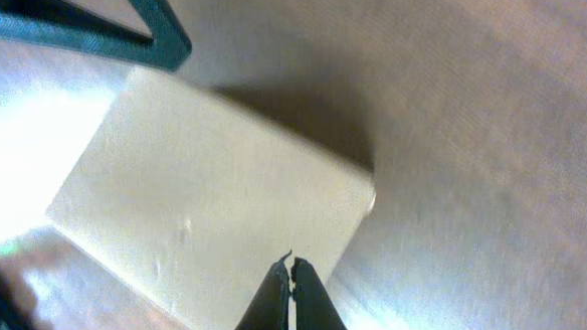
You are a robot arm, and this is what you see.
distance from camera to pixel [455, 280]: 0.288 m.
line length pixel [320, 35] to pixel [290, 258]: 0.212 m.
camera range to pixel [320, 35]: 0.310 m.
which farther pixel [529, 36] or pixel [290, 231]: Pixel [529, 36].
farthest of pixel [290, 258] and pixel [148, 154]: Pixel [148, 154].
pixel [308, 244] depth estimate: 0.204 m.
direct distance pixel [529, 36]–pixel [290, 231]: 0.254 m.
